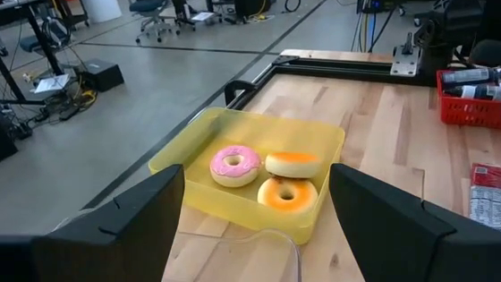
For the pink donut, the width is 8 cm.
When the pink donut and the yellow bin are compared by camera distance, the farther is the yellow bin.
